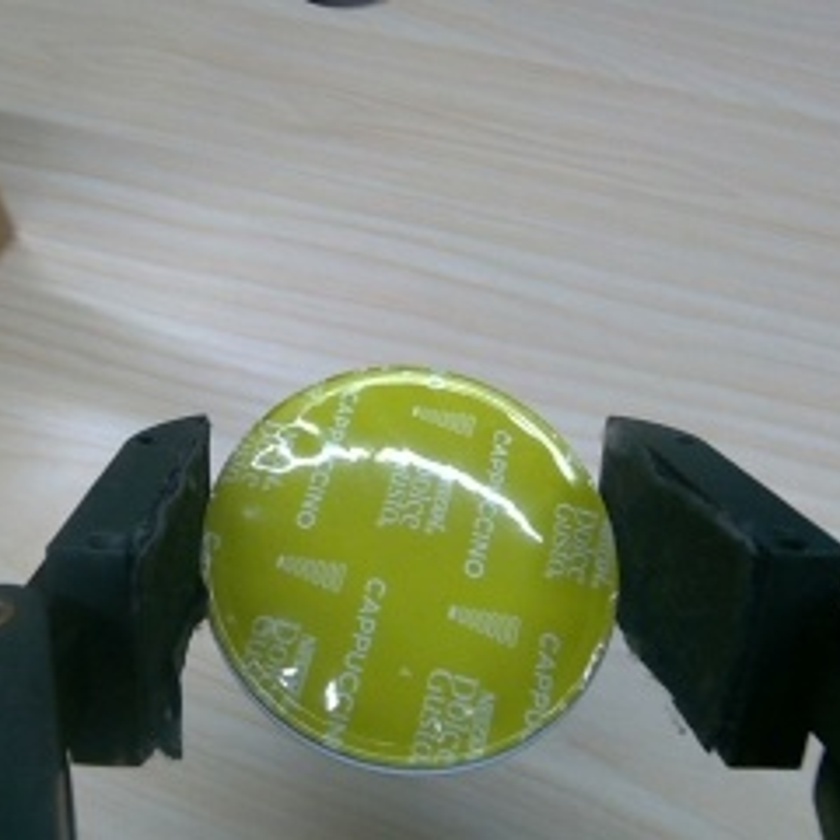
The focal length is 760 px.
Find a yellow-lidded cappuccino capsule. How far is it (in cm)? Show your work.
Position in the image: (411, 565)
Edge pixels: (204, 567), (617, 567)
Size in the image = 617 - 204 = 413 px
True size ≈ 4.6 cm
Distance from the camera = focal length * true size / size in the image = 760 * 4.6 / 413 = 8.5 cm
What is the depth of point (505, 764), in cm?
15.2
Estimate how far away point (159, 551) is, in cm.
7.3
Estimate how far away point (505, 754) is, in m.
0.077
